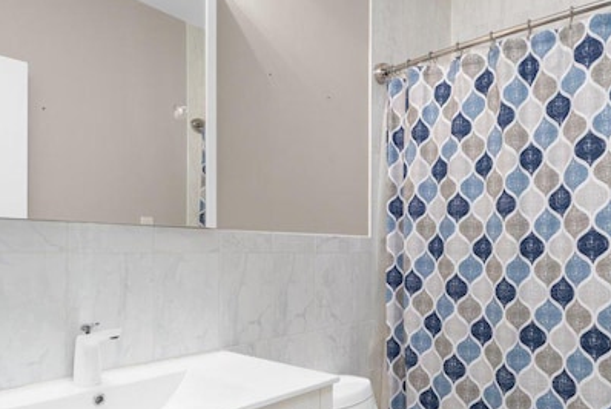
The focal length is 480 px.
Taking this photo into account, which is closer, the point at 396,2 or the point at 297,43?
the point at 297,43

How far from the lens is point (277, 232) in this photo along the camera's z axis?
5.16ft

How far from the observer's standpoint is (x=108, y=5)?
123 centimetres

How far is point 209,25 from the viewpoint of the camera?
1409mm

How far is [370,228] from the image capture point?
78.5 inches

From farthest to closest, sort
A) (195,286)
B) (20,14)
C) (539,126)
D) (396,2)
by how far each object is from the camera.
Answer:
(396,2) > (539,126) > (195,286) > (20,14)

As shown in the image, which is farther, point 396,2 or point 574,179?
point 396,2

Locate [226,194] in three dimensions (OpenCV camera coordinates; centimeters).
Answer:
(-23, -2, 144)

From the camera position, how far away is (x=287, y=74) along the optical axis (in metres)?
1.70

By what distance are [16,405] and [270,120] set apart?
1070mm

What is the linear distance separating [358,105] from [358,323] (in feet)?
2.90

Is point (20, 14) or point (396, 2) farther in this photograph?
point (396, 2)

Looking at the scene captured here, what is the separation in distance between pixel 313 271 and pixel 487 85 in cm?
93

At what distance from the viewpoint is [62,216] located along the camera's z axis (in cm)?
108

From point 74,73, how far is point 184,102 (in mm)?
280

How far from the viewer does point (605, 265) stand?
1441 millimetres

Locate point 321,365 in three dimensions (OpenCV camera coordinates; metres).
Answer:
(0.06, 0.58, 1.68)

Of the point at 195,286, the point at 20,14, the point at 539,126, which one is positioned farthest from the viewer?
the point at 539,126

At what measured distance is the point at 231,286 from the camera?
141 centimetres

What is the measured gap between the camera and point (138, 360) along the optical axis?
3.91ft

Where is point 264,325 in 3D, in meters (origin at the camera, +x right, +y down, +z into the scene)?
(-0.13, 0.39, 1.49)

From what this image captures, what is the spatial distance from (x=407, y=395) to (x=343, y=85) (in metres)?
1.26

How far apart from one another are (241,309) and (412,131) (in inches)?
40.1
